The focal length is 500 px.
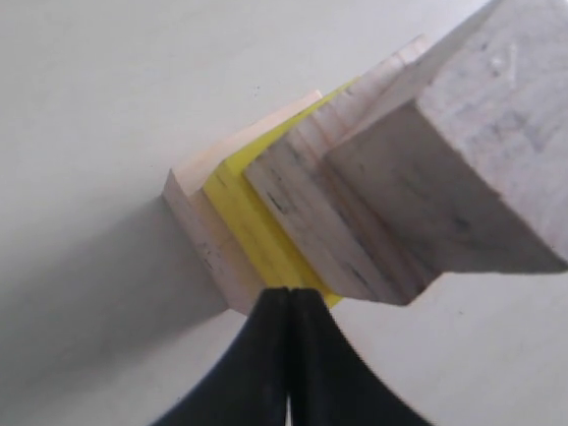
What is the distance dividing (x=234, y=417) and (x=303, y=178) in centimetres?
6.2

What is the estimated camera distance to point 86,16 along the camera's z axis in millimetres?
283

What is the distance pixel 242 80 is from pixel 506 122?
24.3cm

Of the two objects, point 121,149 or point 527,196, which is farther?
point 121,149

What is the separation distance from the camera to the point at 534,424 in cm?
34.2

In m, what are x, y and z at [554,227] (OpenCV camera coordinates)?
(0.043, 0.002, 0.080)

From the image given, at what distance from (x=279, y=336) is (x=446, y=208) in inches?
1.50

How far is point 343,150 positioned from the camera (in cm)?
10.7

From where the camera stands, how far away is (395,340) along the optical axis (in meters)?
0.32

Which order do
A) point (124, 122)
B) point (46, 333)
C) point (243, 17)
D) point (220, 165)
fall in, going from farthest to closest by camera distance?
point (243, 17)
point (124, 122)
point (46, 333)
point (220, 165)

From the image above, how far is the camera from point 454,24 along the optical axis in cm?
35.6

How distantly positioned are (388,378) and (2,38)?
29.5cm

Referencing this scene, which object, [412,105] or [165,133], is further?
[165,133]

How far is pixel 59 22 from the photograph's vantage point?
278 mm

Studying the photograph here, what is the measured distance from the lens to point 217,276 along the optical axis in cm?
26.7

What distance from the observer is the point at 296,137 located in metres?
0.11

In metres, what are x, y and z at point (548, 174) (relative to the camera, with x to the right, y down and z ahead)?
(0.042, -0.006, 0.081)

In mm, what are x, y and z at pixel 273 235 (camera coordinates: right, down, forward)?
(-3, 7, 160)

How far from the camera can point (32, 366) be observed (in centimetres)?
26.0

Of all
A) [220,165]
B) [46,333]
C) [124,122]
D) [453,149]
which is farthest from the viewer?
[124,122]

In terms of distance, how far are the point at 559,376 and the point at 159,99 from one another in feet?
1.06

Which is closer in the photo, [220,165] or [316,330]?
[316,330]

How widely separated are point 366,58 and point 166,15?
0.431 feet
